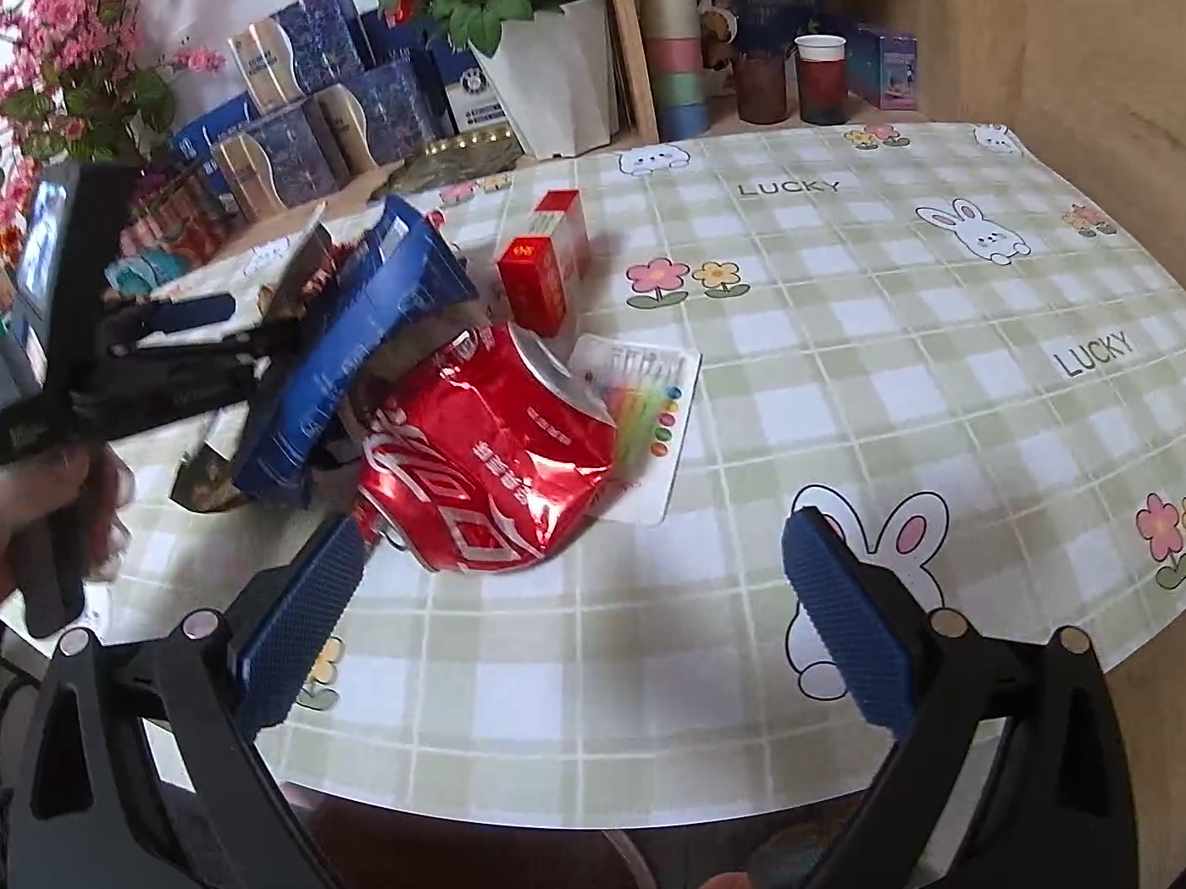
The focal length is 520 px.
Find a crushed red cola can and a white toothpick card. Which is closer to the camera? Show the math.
Crushed red cola can: pixel (490, 464), depth: about 21.1 cm
White toothpick card: pixel (651, 421), depth: about 25.6 cm
Comparison: 21.1 < 25.6
Closer to the camera: crushed red cola can
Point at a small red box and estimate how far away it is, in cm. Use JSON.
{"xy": [544, 267], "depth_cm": 29.3}
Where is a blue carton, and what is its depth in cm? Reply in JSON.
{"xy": [354, 354], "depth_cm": 19.4}
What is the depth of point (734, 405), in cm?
25.2
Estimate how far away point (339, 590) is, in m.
0.093
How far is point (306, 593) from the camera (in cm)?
8.0
